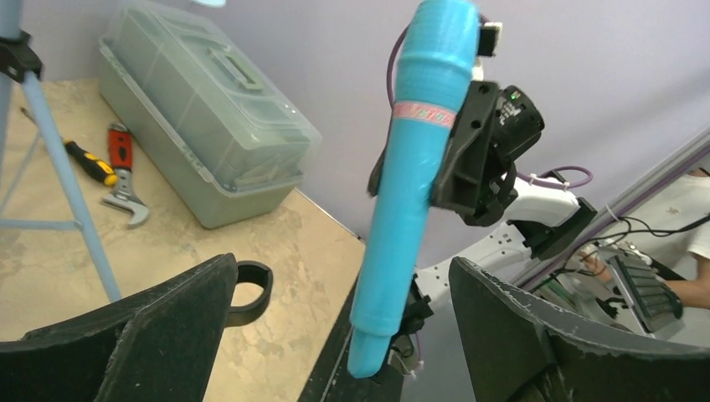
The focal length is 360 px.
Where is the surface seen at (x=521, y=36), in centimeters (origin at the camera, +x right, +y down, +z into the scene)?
(30.8, -31.6, 68.3)

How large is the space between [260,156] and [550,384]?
22.22 inches

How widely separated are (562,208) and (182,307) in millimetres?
534

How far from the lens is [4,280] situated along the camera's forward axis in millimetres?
418

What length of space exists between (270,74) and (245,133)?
36.2 centimetres

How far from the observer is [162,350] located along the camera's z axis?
0.092m

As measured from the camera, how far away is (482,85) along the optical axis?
27.2 cm

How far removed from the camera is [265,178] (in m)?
0.642

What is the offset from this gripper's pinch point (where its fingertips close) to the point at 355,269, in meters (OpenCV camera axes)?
(-0.002, 0.126, 0.666)

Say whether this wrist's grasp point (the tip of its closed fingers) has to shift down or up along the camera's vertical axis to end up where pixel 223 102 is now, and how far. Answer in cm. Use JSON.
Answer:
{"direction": "up", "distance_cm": 18.5}

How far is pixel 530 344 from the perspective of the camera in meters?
0.079

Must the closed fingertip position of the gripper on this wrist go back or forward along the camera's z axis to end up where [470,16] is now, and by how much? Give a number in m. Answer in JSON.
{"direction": "forward", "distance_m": 0.052}

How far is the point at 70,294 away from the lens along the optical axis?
0.447 meters

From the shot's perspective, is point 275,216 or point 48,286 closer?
point 48,286

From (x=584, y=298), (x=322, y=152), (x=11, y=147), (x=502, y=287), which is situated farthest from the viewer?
(x=584, y=298)

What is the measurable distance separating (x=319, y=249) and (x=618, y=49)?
2.263ft

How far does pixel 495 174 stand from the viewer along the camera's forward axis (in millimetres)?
383

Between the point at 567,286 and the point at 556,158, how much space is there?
0.850 meters

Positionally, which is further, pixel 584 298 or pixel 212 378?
pixel 584 298

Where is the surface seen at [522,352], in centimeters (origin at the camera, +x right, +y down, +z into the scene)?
(3.7, 3.4, 8.2)

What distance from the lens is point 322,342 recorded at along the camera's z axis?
624 mm

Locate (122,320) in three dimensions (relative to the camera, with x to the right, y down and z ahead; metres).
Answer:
(-0.053, 0.026, 0.080)

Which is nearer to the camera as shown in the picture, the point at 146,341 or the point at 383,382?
the point at 146,341

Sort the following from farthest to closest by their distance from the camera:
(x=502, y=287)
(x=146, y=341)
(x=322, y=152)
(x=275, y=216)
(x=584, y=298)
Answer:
(x=584, y=298)
(x=322, y=152)
(x=275, y=216)
(x=502, y=287)
(x=146, y=341)

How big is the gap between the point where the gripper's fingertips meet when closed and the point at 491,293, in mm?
65

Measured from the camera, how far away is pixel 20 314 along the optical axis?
40.4cm

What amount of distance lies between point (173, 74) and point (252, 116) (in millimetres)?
155
